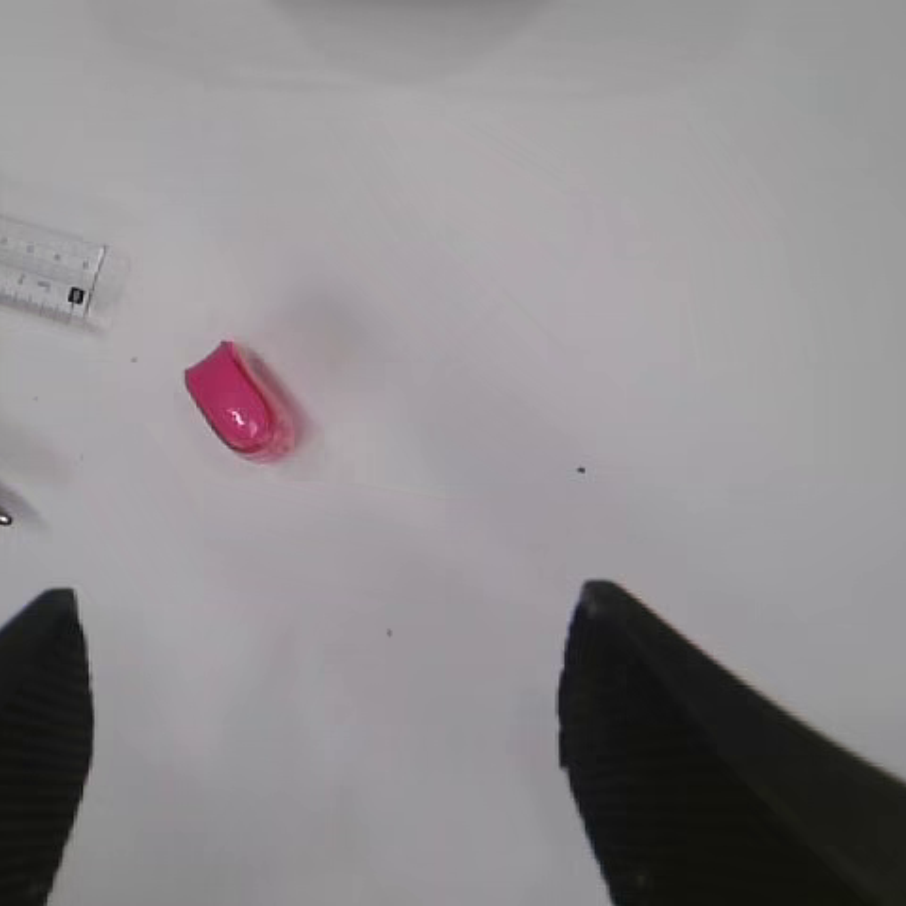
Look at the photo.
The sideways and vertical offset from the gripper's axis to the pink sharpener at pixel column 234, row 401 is 2.2 cm to the left and 3.6 cm down.
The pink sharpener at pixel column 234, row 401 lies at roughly 27.5 cm from the camera.
